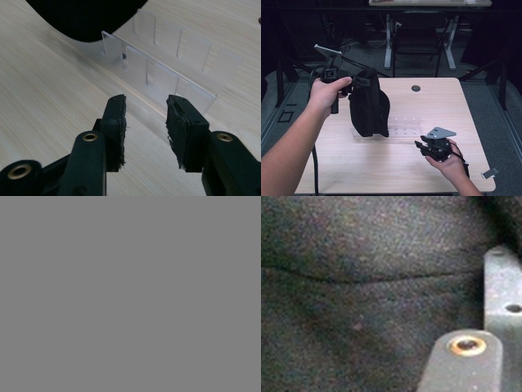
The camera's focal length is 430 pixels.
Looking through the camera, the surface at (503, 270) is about 96 millimeters away.
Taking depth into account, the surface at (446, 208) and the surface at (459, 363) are 59 millimeters apart.
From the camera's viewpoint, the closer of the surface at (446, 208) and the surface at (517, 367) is the surface at (517, 367).
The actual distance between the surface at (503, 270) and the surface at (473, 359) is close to 34 millimeters.
